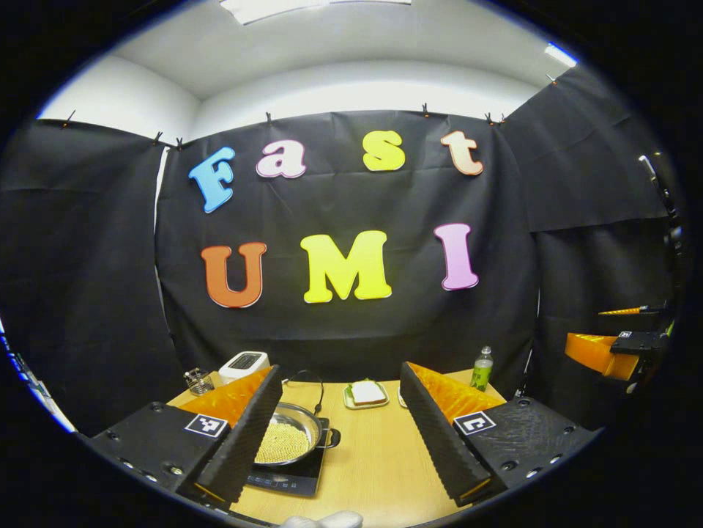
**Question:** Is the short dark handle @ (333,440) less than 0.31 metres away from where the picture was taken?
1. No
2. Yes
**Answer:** 1

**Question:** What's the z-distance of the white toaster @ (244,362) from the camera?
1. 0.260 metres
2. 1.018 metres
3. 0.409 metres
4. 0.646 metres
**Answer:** 4

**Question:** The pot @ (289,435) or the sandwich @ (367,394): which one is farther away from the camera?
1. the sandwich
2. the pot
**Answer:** 1

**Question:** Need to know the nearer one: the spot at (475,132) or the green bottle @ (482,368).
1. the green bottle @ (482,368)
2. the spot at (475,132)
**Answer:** 1

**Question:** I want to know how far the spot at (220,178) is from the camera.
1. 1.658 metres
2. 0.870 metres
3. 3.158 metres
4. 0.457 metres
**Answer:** 2

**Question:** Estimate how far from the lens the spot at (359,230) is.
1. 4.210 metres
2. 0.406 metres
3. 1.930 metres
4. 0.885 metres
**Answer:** 4

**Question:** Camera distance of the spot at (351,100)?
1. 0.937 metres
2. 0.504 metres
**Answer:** 1

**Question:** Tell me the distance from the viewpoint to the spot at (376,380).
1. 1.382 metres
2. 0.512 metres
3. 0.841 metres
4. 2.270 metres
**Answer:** 3

